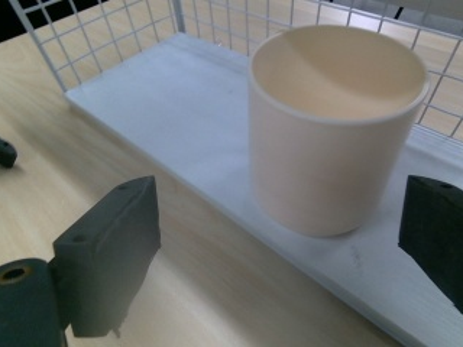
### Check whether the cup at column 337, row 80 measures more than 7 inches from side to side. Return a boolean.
false

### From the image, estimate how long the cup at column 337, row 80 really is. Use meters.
0.114 meters

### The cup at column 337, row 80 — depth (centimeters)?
18.3 centimeters

